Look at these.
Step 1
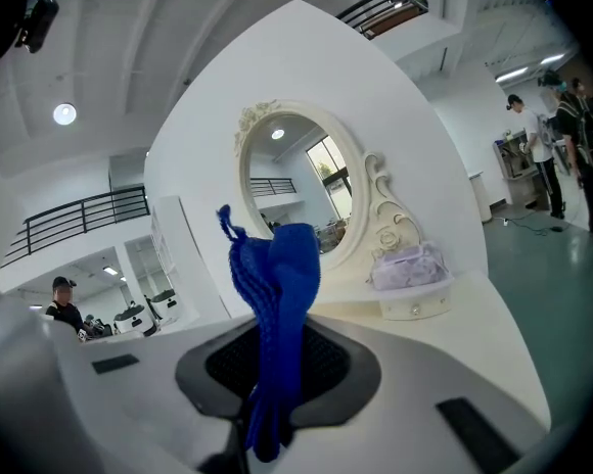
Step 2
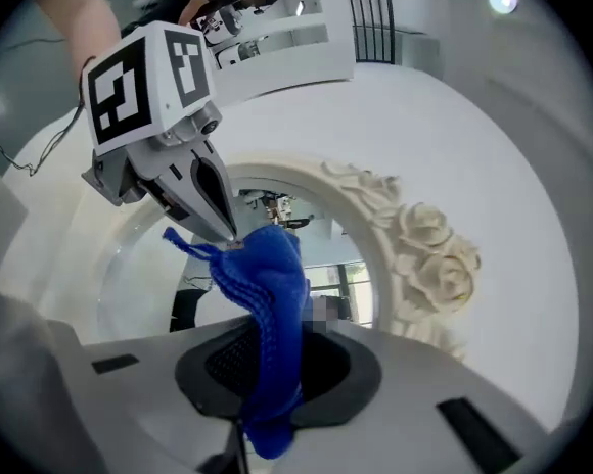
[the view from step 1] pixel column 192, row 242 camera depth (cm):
120.1
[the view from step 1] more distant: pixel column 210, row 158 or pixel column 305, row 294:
pixel column 210, row 158
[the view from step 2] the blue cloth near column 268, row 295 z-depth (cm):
8.7
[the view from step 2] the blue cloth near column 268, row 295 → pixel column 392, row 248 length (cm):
11.4
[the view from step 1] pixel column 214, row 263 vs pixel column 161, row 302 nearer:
pixel column 214, row 263
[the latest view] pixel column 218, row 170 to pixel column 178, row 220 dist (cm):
6.8
